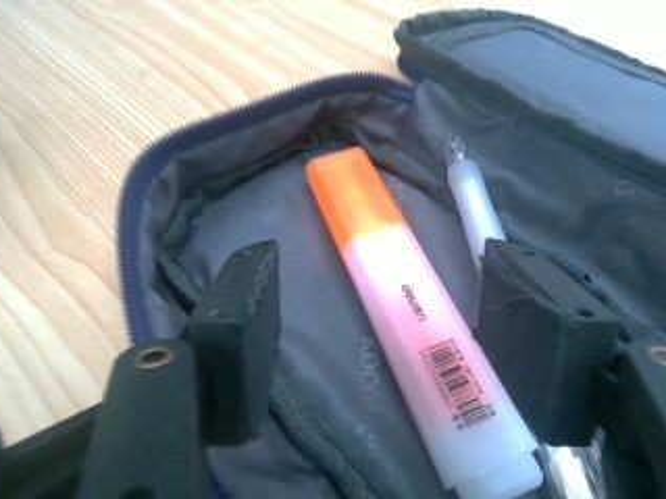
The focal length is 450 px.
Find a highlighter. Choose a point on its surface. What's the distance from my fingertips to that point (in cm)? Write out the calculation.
Where the fingertips would meet: at (378, 275), depth ≈ 11.2 cm
Highlighter: at (479, 441), depth ≈ 11.1 cm
Ahead = object depth - fingertip depth = 11.1 - 11.2 = -0.1 cm
Right of the fingertips ≈ 2.5 cm
Down from the fingertips ≈ 4.1 cm
Straight-line distance = √(ahead² + right² + down²) = √((-0.1)² + 2.5² + 4.1²) = 4.8 cm
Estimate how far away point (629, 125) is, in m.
0.147
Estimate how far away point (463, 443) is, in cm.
11.2
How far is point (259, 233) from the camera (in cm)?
16.3
